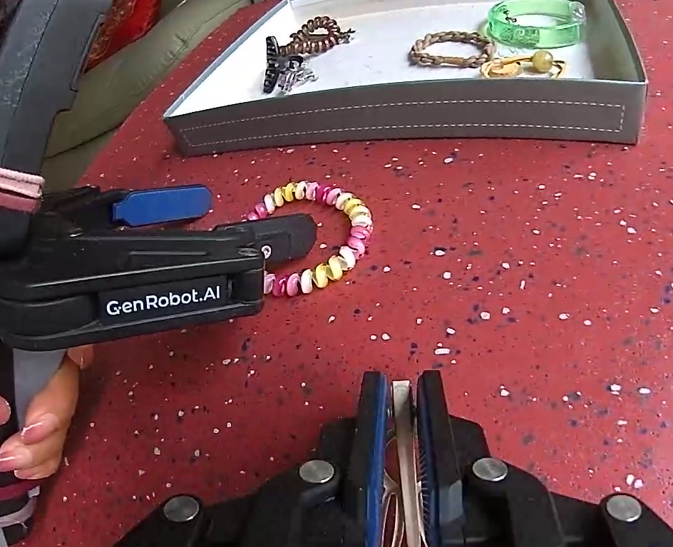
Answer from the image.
Q1. Next: the spot at pixel (560, 210) or the red speckled counter located at (659, 289), which is closer to the camera?
A1. Closer: the red speckled counter located at (659, 289)

Q2. Next: the flat beige hair clip located at (404, 473) or the spot at pixel (338, 252), which is closer to the camera?
A2. Closer: the flat beige hair clip located at (404, 473)

Q3. Next: the spot at pixel (33, 366) or the spot at pixel (255, 152), which is closer to the camera?
A3. Closer: the spot at pixel (33, 366)

Q4. Next: the spot at pixel (435, 244) or the spot at pixel (659, 284), which is closer to the camera?
A4. Closer: the spot at pixel (659, 284)

